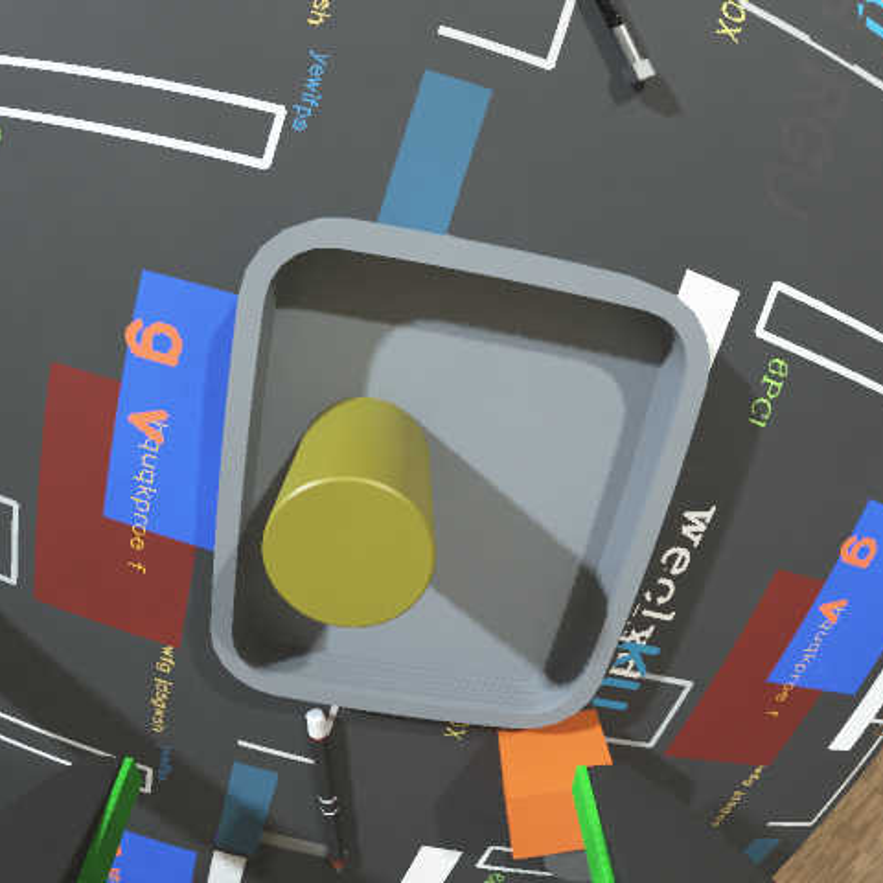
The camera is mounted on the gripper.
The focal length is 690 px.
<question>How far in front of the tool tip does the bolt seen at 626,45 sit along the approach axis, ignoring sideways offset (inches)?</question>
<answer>about 5.4 inches</answer>
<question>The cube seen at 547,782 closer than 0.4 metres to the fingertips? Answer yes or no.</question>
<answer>yes</answer>
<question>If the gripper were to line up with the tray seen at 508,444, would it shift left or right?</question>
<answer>right</answer>
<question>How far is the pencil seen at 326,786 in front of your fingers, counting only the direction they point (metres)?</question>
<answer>about 0.128 metres</answer>
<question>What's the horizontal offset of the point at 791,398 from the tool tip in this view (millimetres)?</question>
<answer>right: 149 millimetres</answer>
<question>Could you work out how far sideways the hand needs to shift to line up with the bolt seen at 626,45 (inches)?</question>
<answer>right: 3.0 inches</answer>
